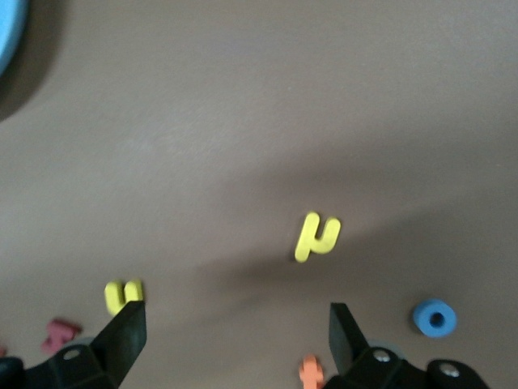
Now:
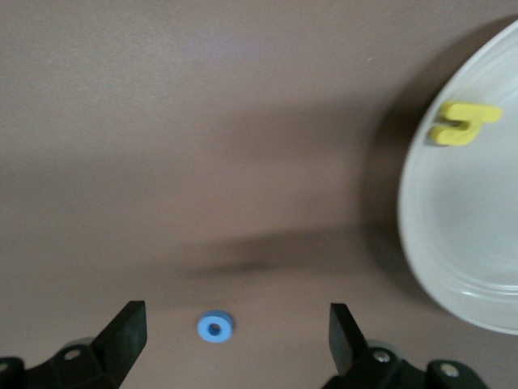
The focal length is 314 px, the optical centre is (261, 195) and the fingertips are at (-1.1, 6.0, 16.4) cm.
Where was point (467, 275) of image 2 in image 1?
out of view
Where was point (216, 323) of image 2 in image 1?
[436, 312]
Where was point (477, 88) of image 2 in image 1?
out of view
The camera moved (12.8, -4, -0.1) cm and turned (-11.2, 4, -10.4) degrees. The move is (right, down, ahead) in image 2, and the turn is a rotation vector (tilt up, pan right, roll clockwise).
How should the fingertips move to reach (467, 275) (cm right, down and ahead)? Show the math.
In image 1: out of view, so can't triangulate
Depth by eye ≈ 20.8 cm
Right of the camera ≈ 13.8 cm
Down from the camera ≈ 5.4 cm
Offset = (right, down, depth) - fingertips = (13.8, 5.4, 20.8) - (-1.1, 6.0, 16.4) = (14.9, -0.6, 4.4) cm
Between the fingers? no
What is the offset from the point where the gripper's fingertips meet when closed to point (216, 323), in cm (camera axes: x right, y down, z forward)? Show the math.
In image 1: (436, 312)
Lens distortion: small
Corrected for the turn = (436, 312) rotated by (11.2, -4, 10.4) degrees = (383, 268)
Disparity in x = 383 - 216 = 167 px
Pixels from centre = 383 - 261 = 122 px
Depth = (focal length · move right - pixels from centre · move ahead) / disparity = (314 · 12.8 - 122 · (-0.1)) / 167 = (4019.2 - (-12.2)) / 167 = 4031.4 / 167 = 24.1 cm
Right of the camera = (x - centre x) · depth / focal length = (216 - 261) · 24.1 / 314 = -3.5 cm
Down from the camera = (y - centre y) · depth / focal length = (323 - 195) · 24.1 / 314 = 9.8 cm
Offset = (right, down, depth) - fingertips = (-3.5, 9.8, 24.1) - (-1.1, 6.0, 16.4) = (-2.4, 3.8, 7.7) cm
Between the fingers? no
